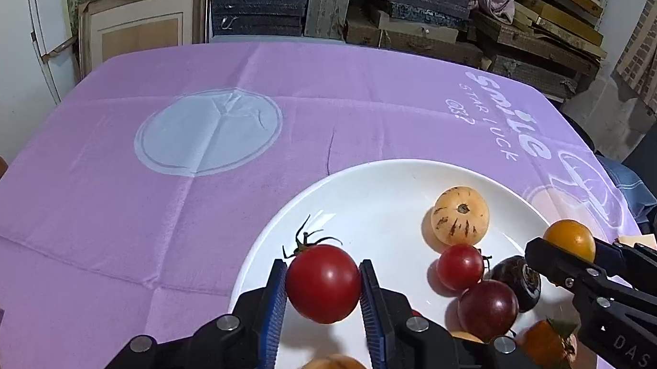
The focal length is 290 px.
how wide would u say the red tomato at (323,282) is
2.8 centimetres

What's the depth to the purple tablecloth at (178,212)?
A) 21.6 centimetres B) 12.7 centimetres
A

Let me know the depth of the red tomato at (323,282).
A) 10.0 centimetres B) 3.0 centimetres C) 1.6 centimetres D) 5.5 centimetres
A

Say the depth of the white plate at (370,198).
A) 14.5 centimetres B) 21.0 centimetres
B

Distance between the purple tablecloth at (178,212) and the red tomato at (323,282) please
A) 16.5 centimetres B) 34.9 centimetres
A

